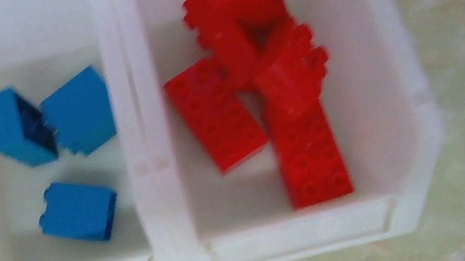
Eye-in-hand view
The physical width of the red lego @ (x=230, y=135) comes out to 0.032 meters.
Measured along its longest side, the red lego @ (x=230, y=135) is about 0.062 meters.
